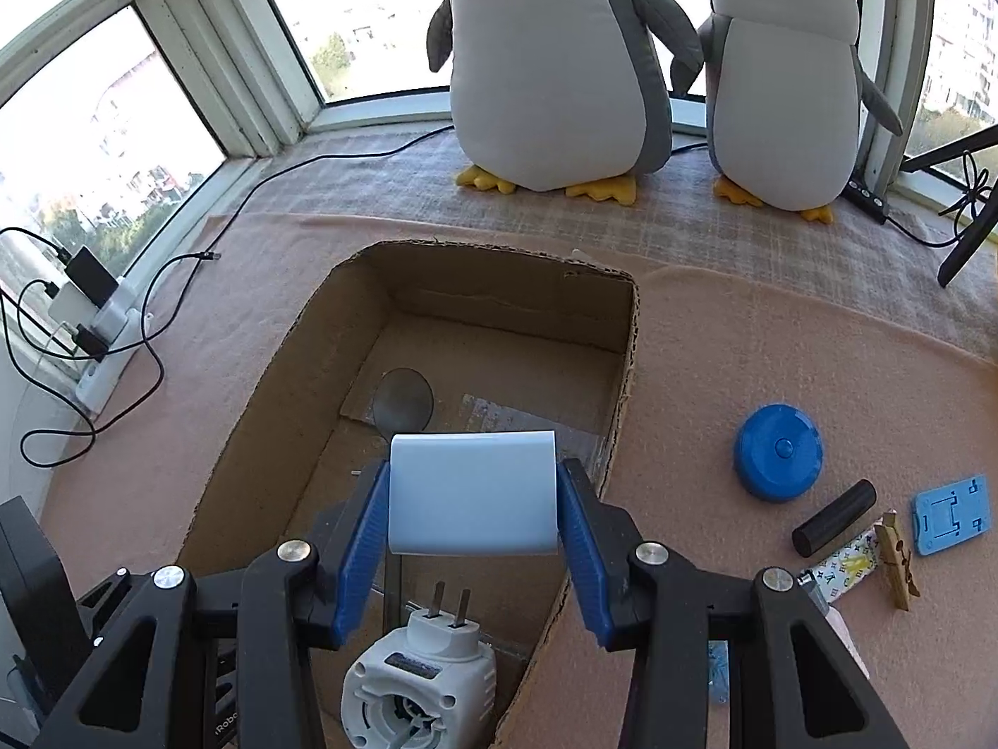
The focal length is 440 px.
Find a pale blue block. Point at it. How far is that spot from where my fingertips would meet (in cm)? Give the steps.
Where the fingertips would meet: pixel (475, 477), depth ≈ 12.9 cm
Pale blue block: pixel (463, 491), depth ≈ 11.1 cm
Ahead = object depth - fingertip depth = 11.1 - 12.9 = -1.8 cm
Right of the fingertips ≈ -0.3 cm
Down from the fingertips ≈ -0.1 cm
Distance = √(ahead² + right² + down²) = √((-1.8)² + (-0.3)² + (-0.1)²) = 1.8 cm
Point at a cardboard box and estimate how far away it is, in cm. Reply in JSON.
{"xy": [518, 339], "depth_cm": 25.4}
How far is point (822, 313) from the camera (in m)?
0.211
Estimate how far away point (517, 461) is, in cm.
11.2
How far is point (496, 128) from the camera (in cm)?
29.6
